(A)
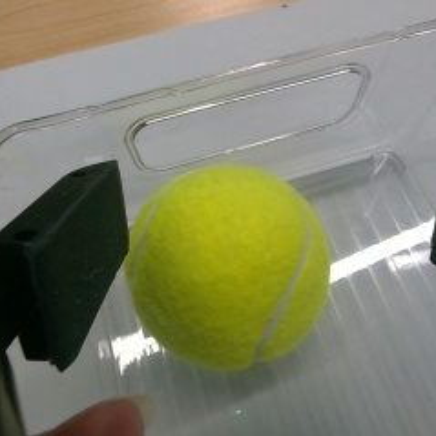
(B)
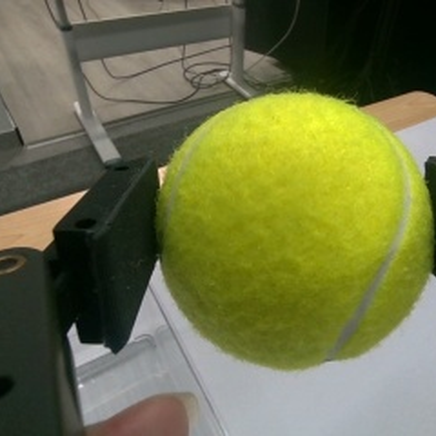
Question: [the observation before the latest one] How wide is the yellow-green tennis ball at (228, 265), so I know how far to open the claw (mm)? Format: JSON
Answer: {"result_mm": 62}

